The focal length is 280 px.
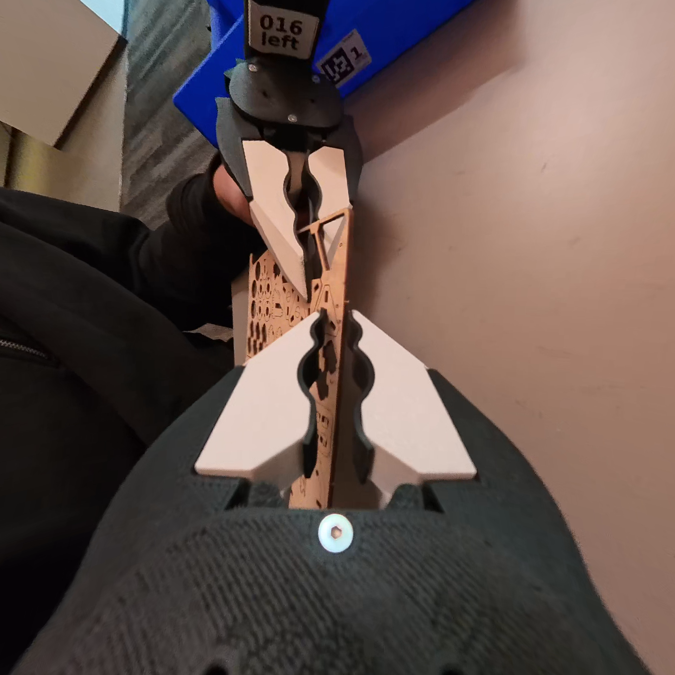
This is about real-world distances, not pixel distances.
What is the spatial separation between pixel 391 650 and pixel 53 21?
14.820ft

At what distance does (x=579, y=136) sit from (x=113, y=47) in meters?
4.464

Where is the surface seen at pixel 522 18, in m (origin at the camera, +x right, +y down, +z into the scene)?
(0.128, -0.222, 0.197)

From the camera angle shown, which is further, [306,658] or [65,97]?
[65,97]

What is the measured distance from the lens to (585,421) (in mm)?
157

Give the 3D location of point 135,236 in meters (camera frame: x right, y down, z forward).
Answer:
(-0.271, -0.136, 0.381)

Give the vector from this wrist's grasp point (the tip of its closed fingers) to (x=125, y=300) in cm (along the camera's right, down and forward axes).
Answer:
(-23.6, -2.7, 16.3)

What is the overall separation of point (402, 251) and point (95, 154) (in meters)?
4.108

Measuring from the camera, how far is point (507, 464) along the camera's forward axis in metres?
0.065

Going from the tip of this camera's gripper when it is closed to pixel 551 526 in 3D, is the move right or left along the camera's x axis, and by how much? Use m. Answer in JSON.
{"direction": "right", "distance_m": 0.041}

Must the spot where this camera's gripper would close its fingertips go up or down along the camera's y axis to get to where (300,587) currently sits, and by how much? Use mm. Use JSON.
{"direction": "down", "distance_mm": 53}

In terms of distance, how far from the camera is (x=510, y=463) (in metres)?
0.066

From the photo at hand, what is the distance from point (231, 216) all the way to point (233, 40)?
0.406 ft

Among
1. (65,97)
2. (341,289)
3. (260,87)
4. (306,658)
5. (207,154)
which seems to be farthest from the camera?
(65,97)

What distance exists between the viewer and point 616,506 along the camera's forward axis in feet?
0.480

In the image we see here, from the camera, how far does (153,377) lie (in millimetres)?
303

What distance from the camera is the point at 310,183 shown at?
0.590 feet

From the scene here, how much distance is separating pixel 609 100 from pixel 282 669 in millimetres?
279

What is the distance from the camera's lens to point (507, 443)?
0.070 meters

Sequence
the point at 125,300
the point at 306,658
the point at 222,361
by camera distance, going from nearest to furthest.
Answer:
the point at 306,658 < the point at 125,300 < the point at 222,361

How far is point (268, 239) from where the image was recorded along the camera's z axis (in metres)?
0.165

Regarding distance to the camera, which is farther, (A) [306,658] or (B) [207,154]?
(B) [207,154]

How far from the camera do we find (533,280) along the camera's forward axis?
177 mm

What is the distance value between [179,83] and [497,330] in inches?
115.95

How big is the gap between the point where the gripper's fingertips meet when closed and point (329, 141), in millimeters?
119

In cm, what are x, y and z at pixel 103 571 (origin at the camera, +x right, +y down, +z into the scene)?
(-4.0, 4.0, 4.8)

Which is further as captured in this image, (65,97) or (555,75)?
(65,97)
